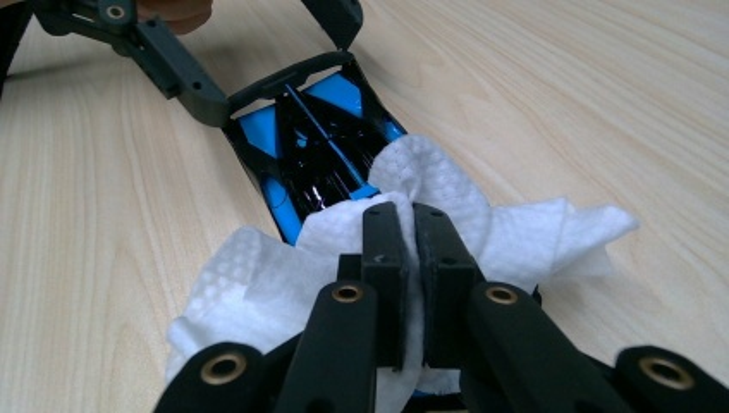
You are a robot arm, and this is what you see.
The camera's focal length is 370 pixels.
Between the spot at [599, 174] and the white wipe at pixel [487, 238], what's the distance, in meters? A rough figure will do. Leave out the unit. 0.09
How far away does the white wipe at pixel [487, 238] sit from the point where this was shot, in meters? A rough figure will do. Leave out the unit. 0.10
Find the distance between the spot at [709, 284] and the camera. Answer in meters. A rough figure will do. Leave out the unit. 0.12
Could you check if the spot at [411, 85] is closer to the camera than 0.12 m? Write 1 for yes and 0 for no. 0
